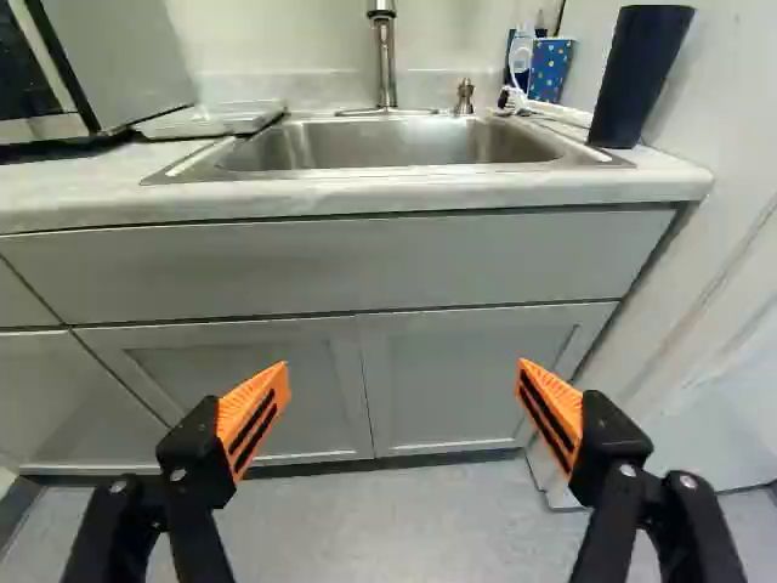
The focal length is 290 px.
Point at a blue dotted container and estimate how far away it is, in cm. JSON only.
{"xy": [550, 71], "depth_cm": 63.0}
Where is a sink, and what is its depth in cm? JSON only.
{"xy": [389, 145], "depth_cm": 72.5}
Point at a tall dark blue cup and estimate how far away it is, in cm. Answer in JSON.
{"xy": [639, 75], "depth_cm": 37.7}
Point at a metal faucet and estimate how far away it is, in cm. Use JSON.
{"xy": [385, 60], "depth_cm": 65.2}
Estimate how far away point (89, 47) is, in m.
0.427
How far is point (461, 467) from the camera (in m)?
0.889
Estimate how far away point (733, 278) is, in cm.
35.2
